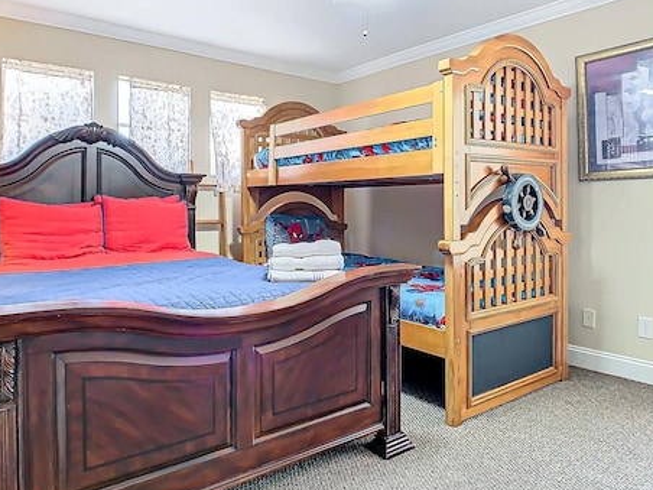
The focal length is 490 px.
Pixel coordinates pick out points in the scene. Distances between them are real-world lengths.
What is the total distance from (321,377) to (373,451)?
20.4 inches

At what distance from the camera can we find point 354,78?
5145 mm

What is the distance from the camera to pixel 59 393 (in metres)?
1.39

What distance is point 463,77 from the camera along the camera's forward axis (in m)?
2.57

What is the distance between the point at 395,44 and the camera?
435 cm

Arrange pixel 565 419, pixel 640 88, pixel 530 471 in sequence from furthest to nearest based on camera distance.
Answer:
pixel 640 88
pixel 565 419
pixel 530 471

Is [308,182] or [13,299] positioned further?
[308,182]

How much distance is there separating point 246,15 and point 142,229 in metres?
1.74

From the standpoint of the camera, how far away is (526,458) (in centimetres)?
233

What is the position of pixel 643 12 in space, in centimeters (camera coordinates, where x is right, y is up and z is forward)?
(199, 148, 324)

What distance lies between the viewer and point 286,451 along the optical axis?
196 cm

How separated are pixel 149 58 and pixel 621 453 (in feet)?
13.0

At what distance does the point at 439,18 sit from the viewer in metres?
3.75

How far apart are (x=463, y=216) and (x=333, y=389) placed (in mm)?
1148

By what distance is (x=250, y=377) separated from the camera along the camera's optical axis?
1828 mm

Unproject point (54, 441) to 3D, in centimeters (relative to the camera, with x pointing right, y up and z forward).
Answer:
(-78, -56, 139)

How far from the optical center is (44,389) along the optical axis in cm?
136

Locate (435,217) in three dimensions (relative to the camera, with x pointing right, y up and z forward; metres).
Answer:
(0.94, 0.25, 4.46)

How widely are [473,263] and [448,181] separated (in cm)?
47

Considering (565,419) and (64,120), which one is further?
(64,120)

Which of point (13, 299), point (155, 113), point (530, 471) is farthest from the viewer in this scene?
point (155, 113)

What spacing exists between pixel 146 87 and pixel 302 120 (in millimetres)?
1344

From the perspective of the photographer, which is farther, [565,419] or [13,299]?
[565,419]
